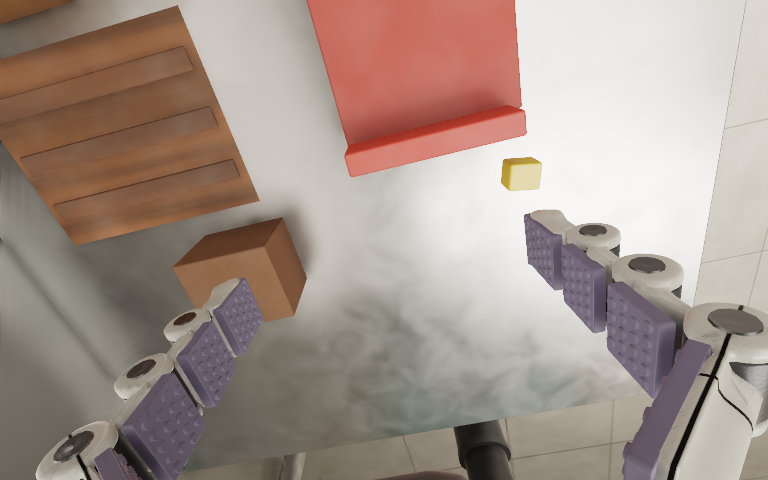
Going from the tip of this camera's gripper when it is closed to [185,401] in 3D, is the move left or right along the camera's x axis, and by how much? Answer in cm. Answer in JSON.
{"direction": "left", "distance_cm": 5.8}

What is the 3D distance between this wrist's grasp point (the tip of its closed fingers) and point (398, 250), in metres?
0.246

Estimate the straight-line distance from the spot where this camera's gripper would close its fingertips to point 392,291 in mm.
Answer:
274

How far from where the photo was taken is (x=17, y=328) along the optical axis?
0.380m

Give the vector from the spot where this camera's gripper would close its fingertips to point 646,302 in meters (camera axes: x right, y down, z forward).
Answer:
(0.059, 0.002, -0.069)

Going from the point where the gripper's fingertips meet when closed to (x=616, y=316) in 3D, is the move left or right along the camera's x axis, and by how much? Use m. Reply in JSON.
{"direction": "right", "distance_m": 0.058}

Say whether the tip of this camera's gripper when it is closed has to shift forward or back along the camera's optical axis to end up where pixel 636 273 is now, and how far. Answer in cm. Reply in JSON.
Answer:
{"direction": "back", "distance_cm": 6.0}

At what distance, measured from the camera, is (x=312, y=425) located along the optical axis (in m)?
0.521

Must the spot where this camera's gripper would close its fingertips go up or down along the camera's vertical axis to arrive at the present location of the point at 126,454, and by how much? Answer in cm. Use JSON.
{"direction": "down", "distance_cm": 4.0}

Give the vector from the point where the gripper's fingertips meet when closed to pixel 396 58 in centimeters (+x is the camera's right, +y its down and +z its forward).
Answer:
(0.8, -14.5, 10.9)

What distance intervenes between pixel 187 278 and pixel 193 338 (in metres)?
0.244

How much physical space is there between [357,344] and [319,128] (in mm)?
269

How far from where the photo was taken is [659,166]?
0.356 meters

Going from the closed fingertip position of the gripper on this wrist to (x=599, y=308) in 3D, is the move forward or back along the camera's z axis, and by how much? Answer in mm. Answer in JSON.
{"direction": "back", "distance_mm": 49}

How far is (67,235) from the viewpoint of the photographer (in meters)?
0.383

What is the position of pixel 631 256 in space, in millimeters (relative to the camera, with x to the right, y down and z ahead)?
(67, 4, 96)

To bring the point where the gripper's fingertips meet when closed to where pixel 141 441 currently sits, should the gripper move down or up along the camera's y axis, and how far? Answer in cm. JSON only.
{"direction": "down", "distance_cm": 3.7}

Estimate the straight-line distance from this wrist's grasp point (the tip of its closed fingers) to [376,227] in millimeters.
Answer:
235

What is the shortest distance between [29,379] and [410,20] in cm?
52.0

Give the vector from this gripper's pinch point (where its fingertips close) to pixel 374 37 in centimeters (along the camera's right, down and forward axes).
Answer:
(-0.8, -15.7, 10.3)
